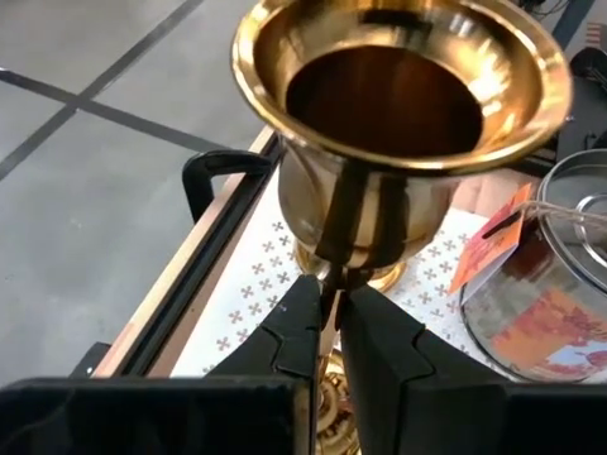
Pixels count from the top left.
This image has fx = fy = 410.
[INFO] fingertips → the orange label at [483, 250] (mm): 94
